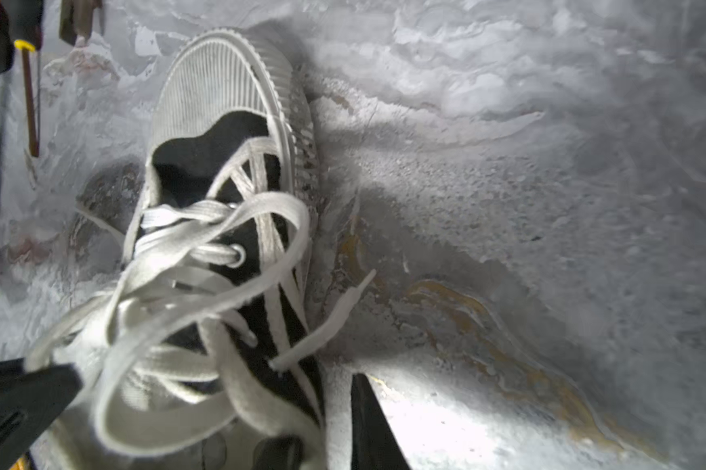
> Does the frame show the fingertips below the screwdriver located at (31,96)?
yes
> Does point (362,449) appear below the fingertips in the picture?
yes
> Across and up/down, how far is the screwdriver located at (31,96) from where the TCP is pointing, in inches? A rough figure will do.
left: 12 and up: 3
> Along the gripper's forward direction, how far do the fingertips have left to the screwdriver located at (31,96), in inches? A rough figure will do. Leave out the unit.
9
